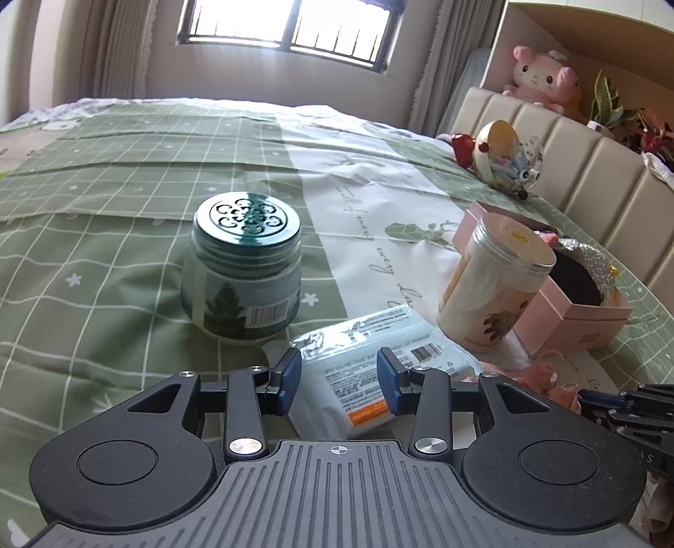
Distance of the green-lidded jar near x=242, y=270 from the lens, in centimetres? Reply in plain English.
That's 16.6 centimetres.
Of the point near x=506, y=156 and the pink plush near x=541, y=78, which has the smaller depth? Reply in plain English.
Closer: the point near x=506, y=156
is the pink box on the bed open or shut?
it's open, with things sticking out of the top.
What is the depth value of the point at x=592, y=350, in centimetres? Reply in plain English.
It's 29.0 centimetres away.
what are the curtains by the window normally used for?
blocking out light
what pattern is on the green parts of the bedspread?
white grid lines with little flowers
